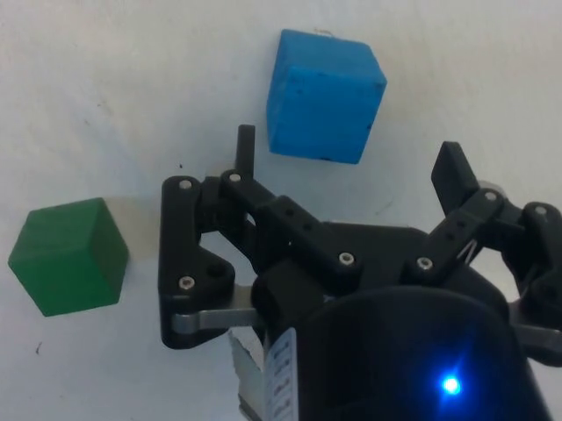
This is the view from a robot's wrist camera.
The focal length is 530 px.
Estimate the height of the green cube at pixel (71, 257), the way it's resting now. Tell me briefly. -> It's 2.0 inches tall.
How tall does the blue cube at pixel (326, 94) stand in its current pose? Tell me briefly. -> It's 2.0 inches tall.
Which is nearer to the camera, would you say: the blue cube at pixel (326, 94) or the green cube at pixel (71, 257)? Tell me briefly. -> The blue cube, it seems.
